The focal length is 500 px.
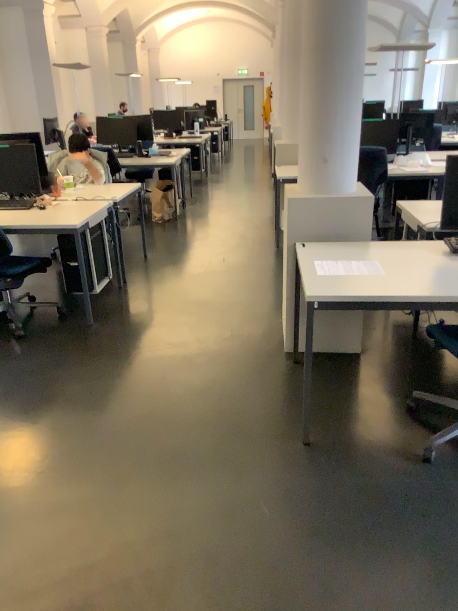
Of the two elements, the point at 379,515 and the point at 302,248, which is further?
the point at 302,248

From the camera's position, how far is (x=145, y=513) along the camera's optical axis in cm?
194

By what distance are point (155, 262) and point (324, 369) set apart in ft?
8.33

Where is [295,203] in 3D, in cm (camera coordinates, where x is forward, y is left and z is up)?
(283, -38, 54)

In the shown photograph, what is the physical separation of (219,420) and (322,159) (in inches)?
59.8

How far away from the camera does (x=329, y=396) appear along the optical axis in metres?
2.67

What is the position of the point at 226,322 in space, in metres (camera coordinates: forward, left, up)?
(3.61, 0.01, -0.17)

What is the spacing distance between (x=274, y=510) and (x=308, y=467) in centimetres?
29

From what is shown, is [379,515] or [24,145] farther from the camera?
[24,145]

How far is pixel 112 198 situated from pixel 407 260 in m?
2.68

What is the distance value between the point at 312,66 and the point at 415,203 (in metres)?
1.27

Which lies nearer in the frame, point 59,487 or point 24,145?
point 59,487

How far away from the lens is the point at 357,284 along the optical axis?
2156 mm

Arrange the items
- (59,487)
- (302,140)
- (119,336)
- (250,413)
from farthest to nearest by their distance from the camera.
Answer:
(119,336) → (302,140) → (250,413) → (59,487)

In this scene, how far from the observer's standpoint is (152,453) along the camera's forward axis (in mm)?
2275

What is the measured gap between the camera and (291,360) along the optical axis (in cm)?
298

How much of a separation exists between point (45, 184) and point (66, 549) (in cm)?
318

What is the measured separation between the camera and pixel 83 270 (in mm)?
3654

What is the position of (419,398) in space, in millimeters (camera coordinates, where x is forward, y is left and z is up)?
(2537, -964, -501)

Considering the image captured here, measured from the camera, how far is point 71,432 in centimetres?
244

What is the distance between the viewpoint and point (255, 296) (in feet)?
13.3

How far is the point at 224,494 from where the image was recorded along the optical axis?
2.02 m

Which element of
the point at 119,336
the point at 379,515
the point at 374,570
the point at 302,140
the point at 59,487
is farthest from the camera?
the point at 119,336
